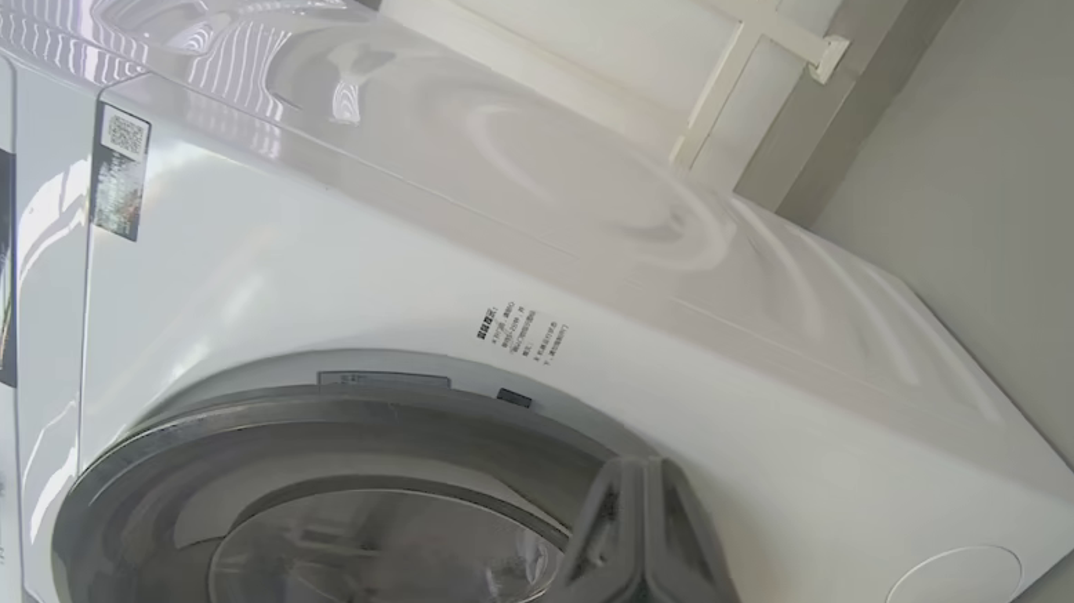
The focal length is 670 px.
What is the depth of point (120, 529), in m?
0.40
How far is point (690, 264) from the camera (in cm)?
48.7
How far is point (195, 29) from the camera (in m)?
0.41
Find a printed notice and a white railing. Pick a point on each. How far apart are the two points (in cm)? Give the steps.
Printed notice: at (516, 329), depth ≈ 37.6 cm
White railing: at (750, 7), depth ≈ 98.8 cm
Gap across the image ≈ 57.5 cm
Depth gap = 98.8 − 37.6 = 61.2 cm
Straight-line distance = √(gap across the image² + depth gap²) = √(57.5² + 61.2²) = 84.0 cm
